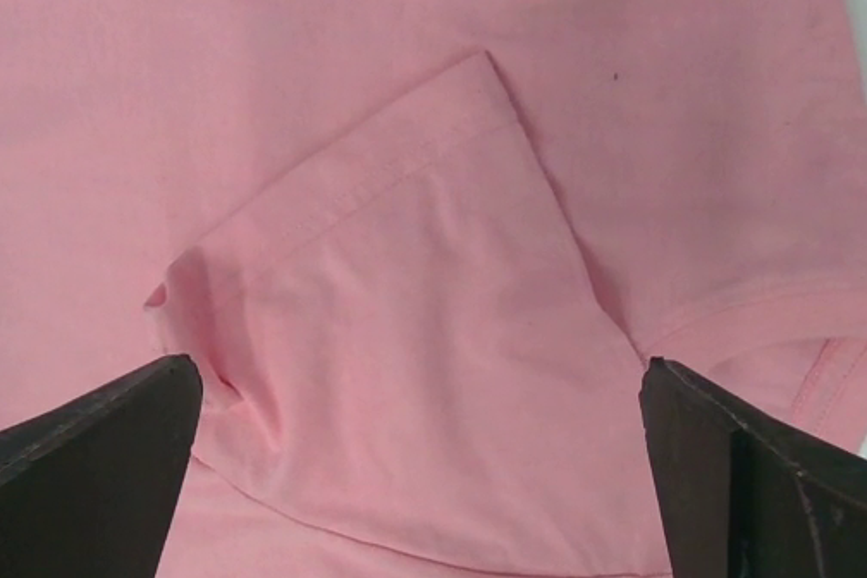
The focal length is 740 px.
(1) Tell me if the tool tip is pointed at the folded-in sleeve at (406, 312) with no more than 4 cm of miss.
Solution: no
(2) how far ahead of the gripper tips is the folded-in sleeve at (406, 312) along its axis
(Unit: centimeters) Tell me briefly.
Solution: About 7.6 cm.
